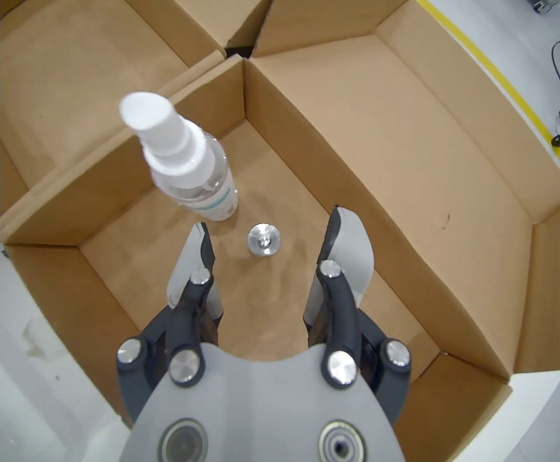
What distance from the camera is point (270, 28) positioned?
0.457 feet

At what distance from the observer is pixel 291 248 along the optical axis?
200 millimetres

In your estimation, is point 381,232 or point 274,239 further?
point 274,239

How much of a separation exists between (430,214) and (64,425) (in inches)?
10.37

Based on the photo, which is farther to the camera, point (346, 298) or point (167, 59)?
point (167, 59)

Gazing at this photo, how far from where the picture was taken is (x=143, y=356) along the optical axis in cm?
6.5

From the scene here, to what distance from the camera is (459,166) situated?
0.642 ft

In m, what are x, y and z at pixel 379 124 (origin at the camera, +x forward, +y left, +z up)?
(0.171, -0.091, 0.083)

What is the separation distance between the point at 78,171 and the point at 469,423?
1.088 feet

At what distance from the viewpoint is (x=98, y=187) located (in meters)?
0.153

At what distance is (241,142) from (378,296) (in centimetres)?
20.4

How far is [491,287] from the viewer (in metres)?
0.152

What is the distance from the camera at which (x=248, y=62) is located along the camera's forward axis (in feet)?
0.490

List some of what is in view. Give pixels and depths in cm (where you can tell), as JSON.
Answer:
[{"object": "silver disc", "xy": [264, 239], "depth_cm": 19.7}, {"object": "clear spray bottle", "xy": [193, 169]}]

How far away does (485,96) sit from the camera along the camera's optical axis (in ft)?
0.699

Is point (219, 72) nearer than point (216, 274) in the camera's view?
Yes

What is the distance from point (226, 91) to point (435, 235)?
19.5 centimetres

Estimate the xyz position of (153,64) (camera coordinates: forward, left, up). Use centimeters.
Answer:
(21.1, 12.4, 16.7)
